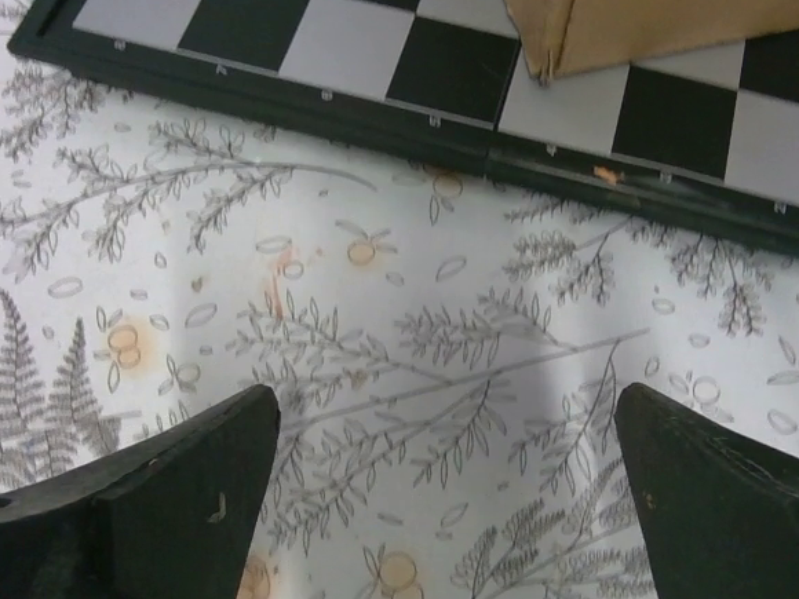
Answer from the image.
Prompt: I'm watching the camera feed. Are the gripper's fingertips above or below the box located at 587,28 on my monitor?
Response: below

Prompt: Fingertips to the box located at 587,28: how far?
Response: 0.114 meters

